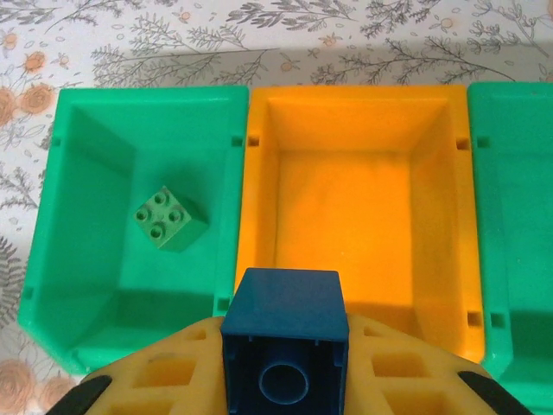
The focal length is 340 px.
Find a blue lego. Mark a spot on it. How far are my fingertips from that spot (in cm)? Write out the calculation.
Where the fingertips would meet: at (283, 335), depth ≈ 9.3 cm
Blue lego: at (285, 330), depth ≈ 7.4 cm
Forward = object depth − fingertip depth = 7.4 − 9.3 = -1.9 cm
Right of the fingertips ≈ 0.0 cm
Down from the fingertips ≈ -0.9 cm
Total distance = √(forward² + right² + down²) = √((-1.9)² + 0.0² + (-0.9)²) = 2.1 cm
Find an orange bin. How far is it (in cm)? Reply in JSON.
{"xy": [358, 189], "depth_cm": 25.3}
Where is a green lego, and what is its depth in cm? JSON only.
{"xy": [169, 220], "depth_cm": 22.2}
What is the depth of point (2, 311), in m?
0.27
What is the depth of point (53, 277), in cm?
19.6
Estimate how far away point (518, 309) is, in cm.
22.6
